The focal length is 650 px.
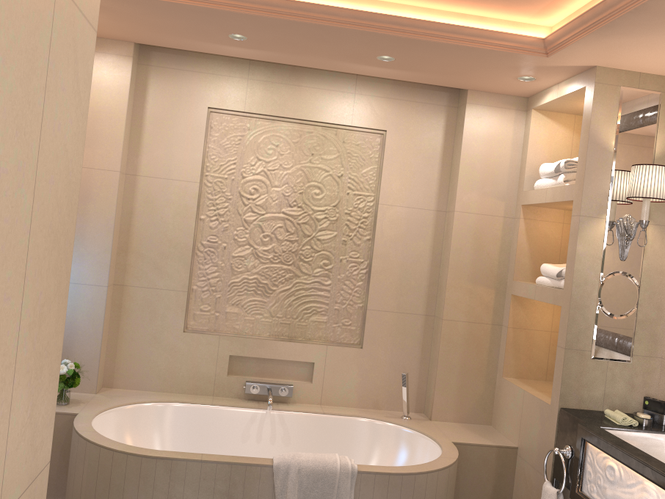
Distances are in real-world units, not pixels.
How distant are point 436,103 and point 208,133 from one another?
4.55 feet

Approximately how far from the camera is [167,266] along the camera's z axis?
3772 mm

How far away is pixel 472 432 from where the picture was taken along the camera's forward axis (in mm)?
3703

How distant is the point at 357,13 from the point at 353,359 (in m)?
2.01

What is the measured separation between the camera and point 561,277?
3353mm

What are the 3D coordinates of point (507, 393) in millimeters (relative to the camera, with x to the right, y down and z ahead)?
(993, 818, 3729)

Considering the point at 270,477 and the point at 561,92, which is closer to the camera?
the point at 270,477

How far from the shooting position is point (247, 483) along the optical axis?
2810 millimetres

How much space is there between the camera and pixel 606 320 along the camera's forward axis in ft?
10.4

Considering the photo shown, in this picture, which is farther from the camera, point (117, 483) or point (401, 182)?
point (401, 182)

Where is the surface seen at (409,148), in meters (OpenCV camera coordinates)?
(0.47, -0.61, 3.94)

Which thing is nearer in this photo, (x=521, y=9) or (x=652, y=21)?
(x=652, y=21)

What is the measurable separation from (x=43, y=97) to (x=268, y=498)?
2.43 meters

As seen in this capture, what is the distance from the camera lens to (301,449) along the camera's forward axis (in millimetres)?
3676

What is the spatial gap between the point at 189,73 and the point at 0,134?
3296 mm

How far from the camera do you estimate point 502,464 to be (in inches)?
139

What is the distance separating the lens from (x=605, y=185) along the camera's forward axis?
10.3ft

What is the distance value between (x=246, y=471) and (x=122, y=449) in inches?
21.2

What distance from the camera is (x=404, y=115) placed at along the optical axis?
12.9ft

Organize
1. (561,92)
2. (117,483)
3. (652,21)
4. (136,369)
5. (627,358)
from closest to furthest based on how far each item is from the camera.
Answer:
1. (652,21)
2. (117,483)
3. (627,358)
4. (561,92)
5. (136,369)

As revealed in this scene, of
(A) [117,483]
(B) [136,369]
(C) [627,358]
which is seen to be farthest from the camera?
(B) [136,369]

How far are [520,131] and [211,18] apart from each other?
1929 mm

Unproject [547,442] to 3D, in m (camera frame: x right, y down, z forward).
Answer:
(1.05, 0.94, 3.21)
